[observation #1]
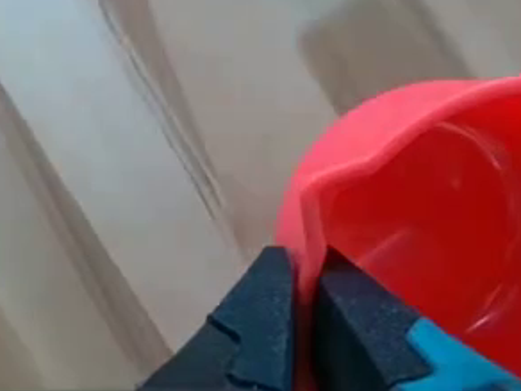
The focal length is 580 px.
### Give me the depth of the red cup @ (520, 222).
The range from the camera to the red cup @ (520, 222) is 14 centimeters.

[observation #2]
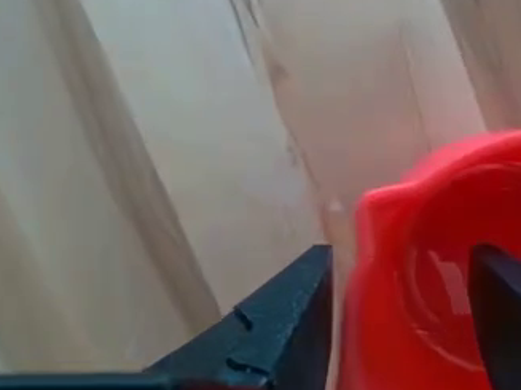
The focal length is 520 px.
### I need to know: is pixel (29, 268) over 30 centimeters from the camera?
No.

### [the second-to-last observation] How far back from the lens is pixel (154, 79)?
The photo places pixel (154, 79) at a depth of 19 centimeters.

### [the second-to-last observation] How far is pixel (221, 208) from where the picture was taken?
In camera coordinates, pixel (221, 208) has a depth of 19 centimeters.

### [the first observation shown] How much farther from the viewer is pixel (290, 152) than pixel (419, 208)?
The extra depth of pixel (290, 152) over pixel (419, 208) is 4 centimeters.

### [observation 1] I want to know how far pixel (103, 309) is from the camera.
From the look of it, pixel (103, 309) is 20 centimeters from the camera.

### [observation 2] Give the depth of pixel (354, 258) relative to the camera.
The camera sees pixel (354, 258) at a depth of 14 centimeters.

